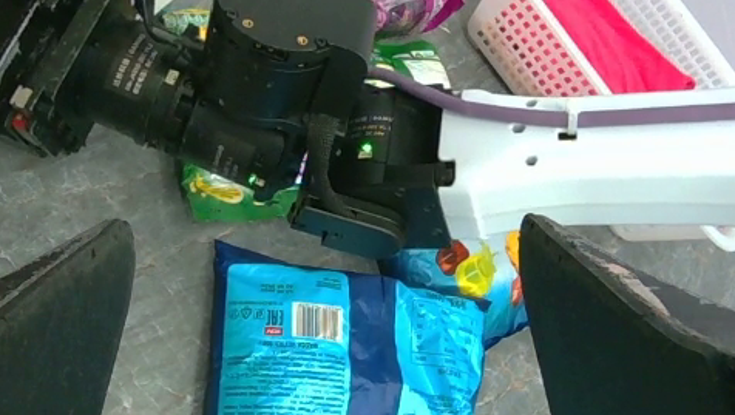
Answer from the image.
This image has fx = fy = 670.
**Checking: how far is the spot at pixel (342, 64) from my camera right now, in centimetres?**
25.9

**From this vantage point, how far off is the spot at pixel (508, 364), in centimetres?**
54.6

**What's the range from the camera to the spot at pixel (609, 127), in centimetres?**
30.7

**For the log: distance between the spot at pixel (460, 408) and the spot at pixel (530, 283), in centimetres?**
31.6

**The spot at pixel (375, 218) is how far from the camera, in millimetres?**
316

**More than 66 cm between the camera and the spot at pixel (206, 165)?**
no

